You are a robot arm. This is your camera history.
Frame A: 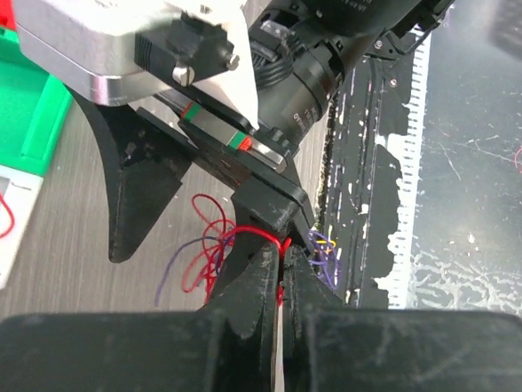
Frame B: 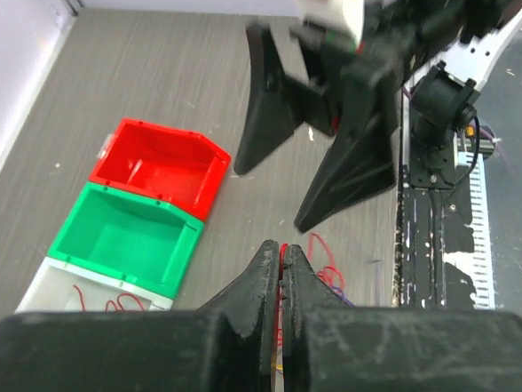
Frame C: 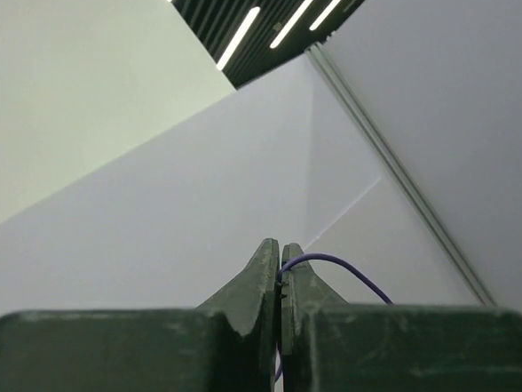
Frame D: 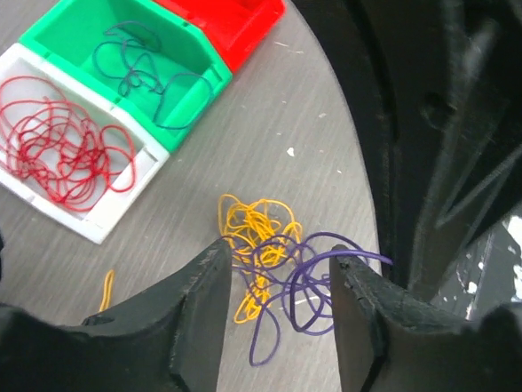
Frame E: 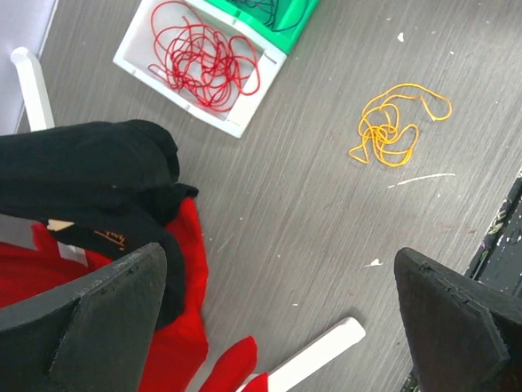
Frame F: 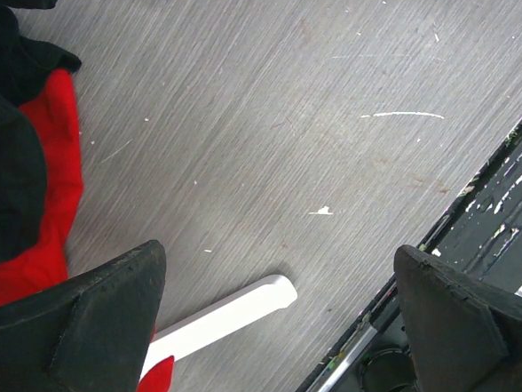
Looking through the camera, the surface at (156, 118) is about 14.4 in away.
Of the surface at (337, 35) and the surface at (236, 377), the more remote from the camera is the surface at (236, 377).
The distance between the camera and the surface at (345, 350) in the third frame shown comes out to 1.2 in.
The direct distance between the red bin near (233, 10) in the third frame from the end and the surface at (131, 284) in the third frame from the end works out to 14.7 in.
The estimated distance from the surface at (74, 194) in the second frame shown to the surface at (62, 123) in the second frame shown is 6.4 in.
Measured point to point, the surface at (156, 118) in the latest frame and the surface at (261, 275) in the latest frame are 7.3 in apart.
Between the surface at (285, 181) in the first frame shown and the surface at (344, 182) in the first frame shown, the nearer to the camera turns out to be the surface at (285, 181) in the first frame shown.
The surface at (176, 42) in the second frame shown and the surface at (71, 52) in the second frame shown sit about 8.9 in from each other.
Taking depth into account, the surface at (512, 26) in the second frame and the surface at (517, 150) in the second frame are 9.2 in apart.
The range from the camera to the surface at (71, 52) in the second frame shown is 32.8 in.
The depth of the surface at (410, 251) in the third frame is 36.5 in.
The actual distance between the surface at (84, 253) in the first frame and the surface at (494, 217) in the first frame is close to 21.4 in.
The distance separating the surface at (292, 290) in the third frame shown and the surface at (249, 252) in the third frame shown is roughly 26.9 in.
